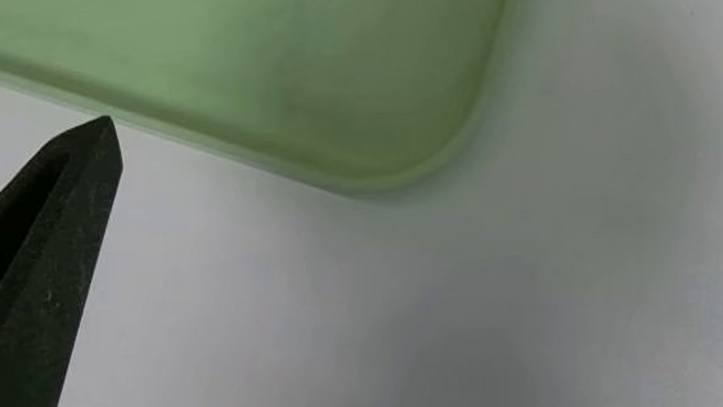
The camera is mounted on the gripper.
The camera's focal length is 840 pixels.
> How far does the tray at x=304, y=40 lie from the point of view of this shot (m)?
I'd say 0.237 m.
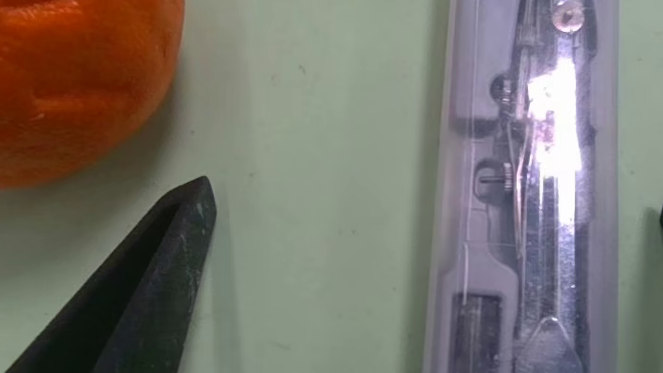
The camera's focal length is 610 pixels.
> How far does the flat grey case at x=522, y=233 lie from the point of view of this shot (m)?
I'd say 0.115 m.
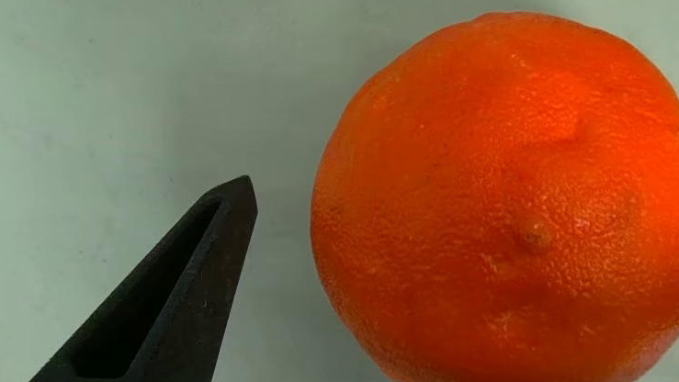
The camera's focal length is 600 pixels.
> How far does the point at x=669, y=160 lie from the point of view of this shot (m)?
I'd say 0.079 m.
